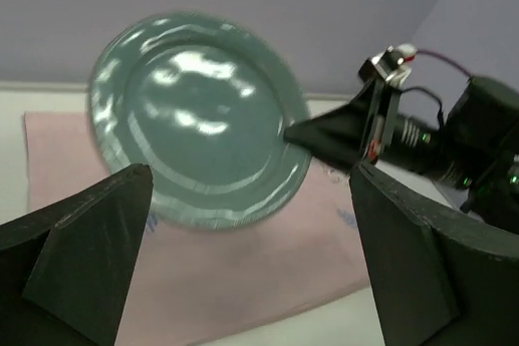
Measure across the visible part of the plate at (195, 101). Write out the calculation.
Real size ≈ 20.8 cm
Edge pixels: (117, 38), (285, 202)
Apparent size = √((285 − 117)² + (202 − 38)²) = 235 px
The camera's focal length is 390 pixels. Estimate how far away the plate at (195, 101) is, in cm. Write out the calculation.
Distance = focal length × real size ÷ apparent size = 390 × 20.8 ÷ 235 = 34.5 cm
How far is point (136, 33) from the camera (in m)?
0.344
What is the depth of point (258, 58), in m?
0.407
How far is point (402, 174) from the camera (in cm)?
90.7
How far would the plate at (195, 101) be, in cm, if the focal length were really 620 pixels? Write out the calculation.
Distance = focal length × real size ÷ apparent size = 620 × 20.8 ÷ 235 = 54.9 cm
